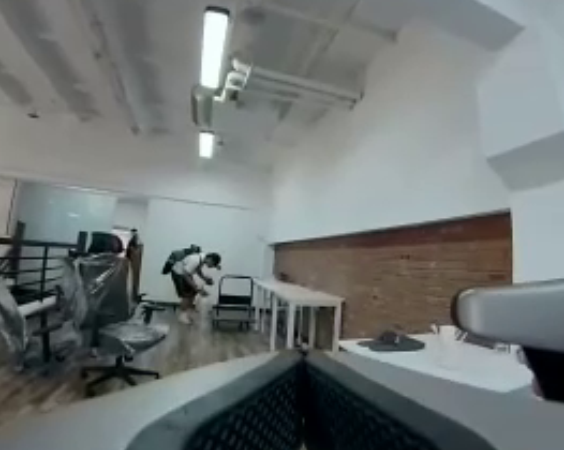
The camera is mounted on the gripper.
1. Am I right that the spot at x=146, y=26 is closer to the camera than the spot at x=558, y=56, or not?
no
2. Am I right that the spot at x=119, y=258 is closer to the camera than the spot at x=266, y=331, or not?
yes
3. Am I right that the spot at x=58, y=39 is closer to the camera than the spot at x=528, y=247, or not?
no
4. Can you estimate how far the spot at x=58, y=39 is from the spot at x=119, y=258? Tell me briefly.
Straight line: 2.98 m.
